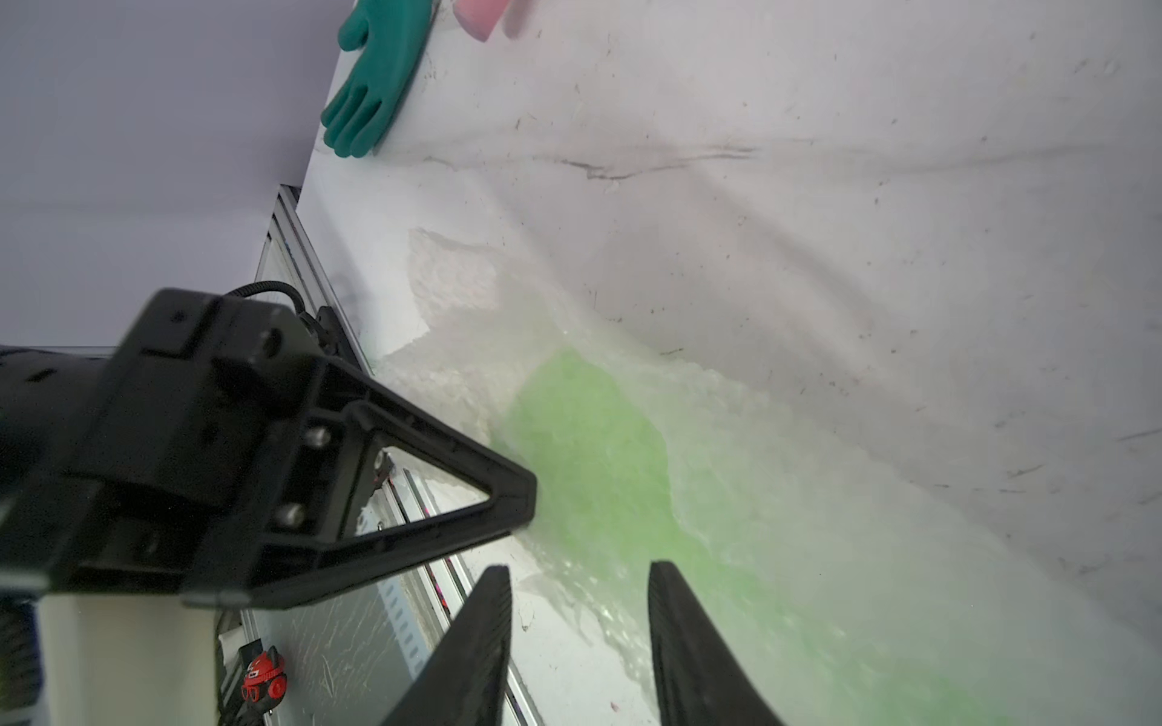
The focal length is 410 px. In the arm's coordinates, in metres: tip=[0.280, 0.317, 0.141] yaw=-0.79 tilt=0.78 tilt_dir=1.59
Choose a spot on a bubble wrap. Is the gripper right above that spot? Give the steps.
Bubble wrap: at (754, 452)
Going straight down, the gripper lands at: (727, 481)
Offset right in the picture ≈ 0.013 m
Offset up in the picture ≈ 0.014 m
Picture right, in the arm's axes = (cos(yaw), sin(yaw)) = (cos(-0.79), sin(-0.79)) = (0.704, -0.710)
Picture up, in the arm's axes = (-sin(yaw), cos(yaw)) = (0.710, 0.704)
Move = offset right × picture right + offset up × picture up = 0.013 × (0.704, -0.710) + 0.014 × (0.710, 0.704) = (0.019, 0.001) m
Target = tip + move = (0.280, 0.317) + (0.019, 0.001) = (0.299, 0.318) m
Length of the move = √(0.019² + 0.001²) = 0.019 m
Lined up (within 0.02 m)? 0.019 < 0.02, so yes
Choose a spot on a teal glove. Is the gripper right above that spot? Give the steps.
Teal glove: at (371, 82)
Going straight down, the gripper lands at: (727, 481)
Offset right in the picture ≈ -0.296 m
Offset up in the picture ≈ 0.288 m
Picture right, in the arm's axes = (cos(yaw), sin(yaw)) = (cos(-0.79), sin(-0.79)) = (0.704, -0.710)
Picture up, in the arm's axes = (-sin(yaw), cos(yaw)) = (0.710, 0.704)
Move = offset right × picture right + offset up × picture up = -0.296 × (0.704, -0.710) + 0.288 × (0.710, 0.704) = (-0.004, 0.413) m
Target = tip + move = (0.280, 0.317) + (-0.004, 0.413) = (0.276, 0.730) m
Length of the move = √((-0.004)² + 0.413²) = 0.413 m
Lined up (within 0.02 m)? 0.413 ≥ 0.02, so no
